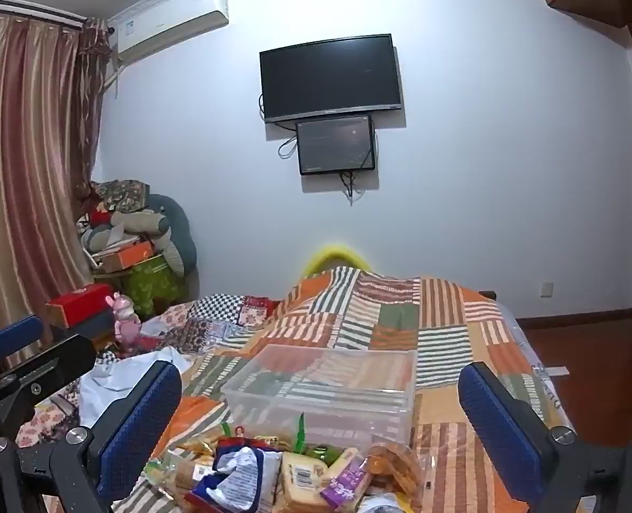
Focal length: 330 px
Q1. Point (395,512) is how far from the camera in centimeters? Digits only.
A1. 23

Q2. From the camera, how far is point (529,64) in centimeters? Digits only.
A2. 133

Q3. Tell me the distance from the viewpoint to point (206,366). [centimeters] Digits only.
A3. 61

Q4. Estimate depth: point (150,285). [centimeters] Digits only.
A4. 166

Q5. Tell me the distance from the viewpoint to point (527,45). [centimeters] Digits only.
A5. 130

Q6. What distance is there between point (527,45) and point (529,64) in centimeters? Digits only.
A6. 13

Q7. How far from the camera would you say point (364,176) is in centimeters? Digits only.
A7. 169

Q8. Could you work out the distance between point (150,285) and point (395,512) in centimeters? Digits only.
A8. 174

